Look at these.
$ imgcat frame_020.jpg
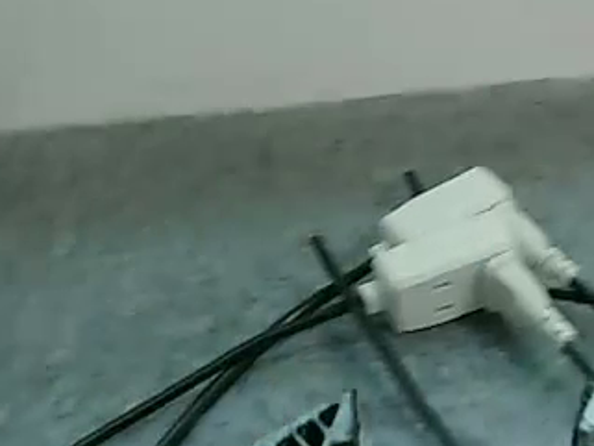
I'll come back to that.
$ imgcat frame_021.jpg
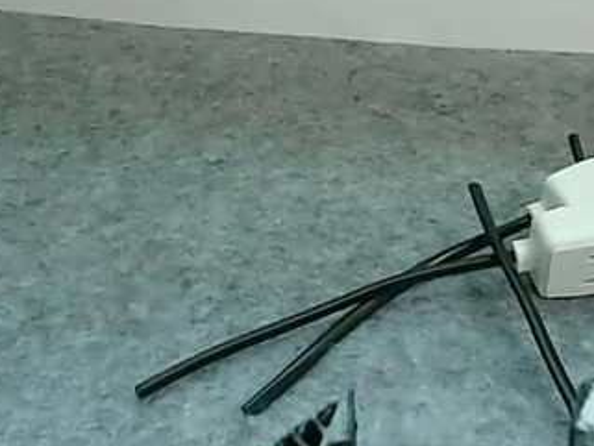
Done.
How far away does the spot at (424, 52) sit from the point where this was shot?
~45.8 cm

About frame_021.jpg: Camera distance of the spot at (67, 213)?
~34.7 cm

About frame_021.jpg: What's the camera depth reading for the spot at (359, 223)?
~33.2 cm

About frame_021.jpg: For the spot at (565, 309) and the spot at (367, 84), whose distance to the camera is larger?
The spot at (367, 84)

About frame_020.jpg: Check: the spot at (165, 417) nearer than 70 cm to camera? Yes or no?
Yes

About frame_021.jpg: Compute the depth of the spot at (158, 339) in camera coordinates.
~28.4 cm

